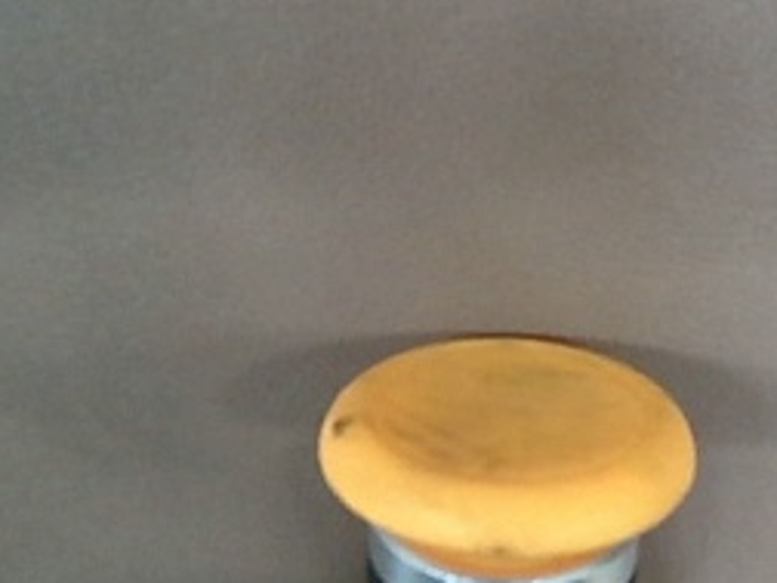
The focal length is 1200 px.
Question: is the yellow button at 510,458 thinner than 8cm across
Yes or no?
Answer: Yes.

Question: Guess how far the yellow button at 510,458 is from the lens. Answer in cm. Leave out the unit.
Answer: 11.9

